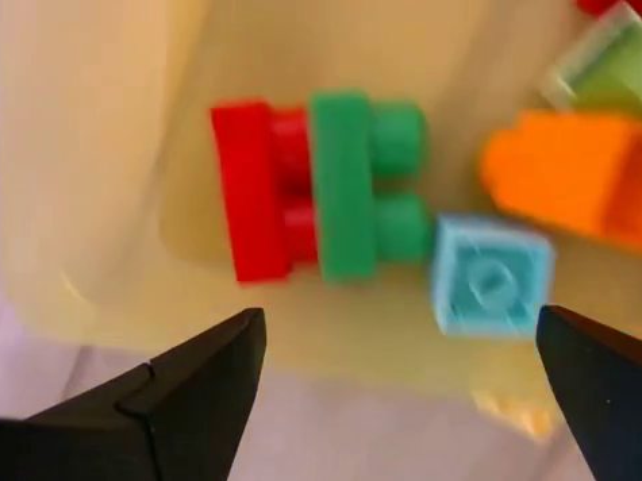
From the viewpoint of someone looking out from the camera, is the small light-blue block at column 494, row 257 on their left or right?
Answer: Right
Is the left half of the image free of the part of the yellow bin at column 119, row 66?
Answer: No
